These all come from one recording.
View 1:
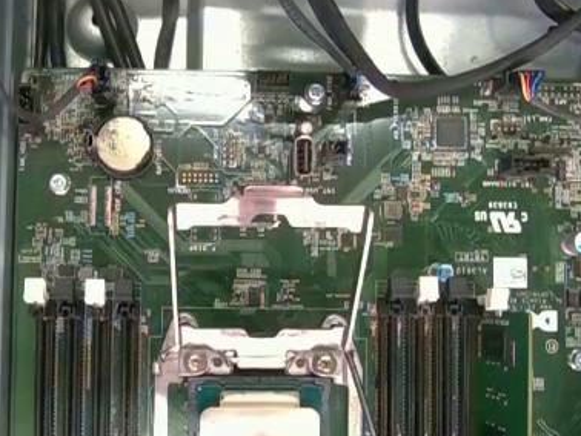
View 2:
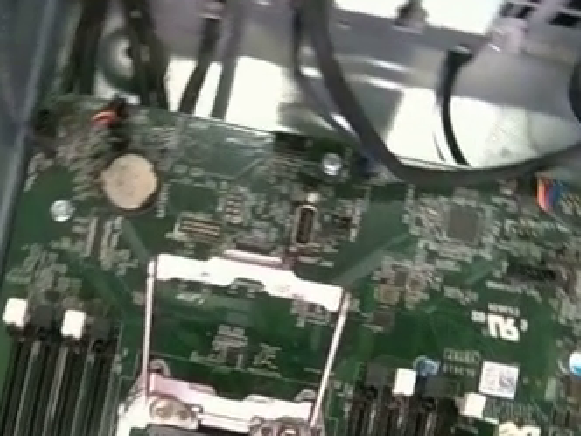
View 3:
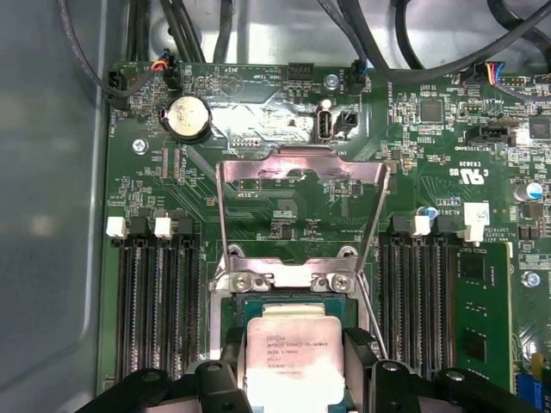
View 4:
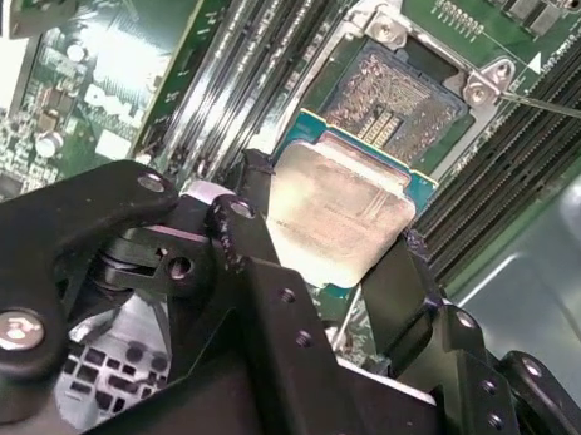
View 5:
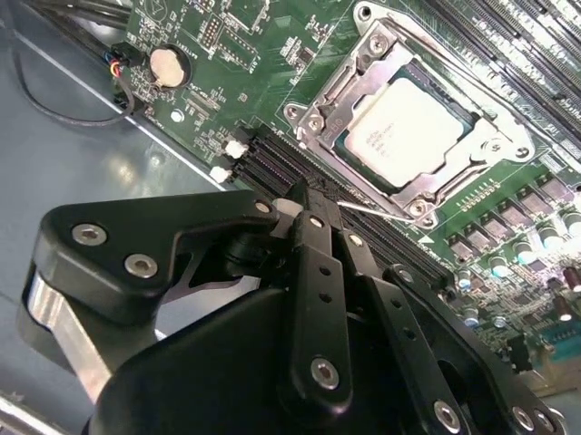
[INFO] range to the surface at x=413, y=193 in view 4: 15 centimeters
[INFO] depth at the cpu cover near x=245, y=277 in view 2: 25 centimeters
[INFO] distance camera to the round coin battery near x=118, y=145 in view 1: 22 centimeters
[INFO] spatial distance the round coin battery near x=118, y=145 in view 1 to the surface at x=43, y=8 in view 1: 7 centimeters
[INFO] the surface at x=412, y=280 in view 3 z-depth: 16 centimeters
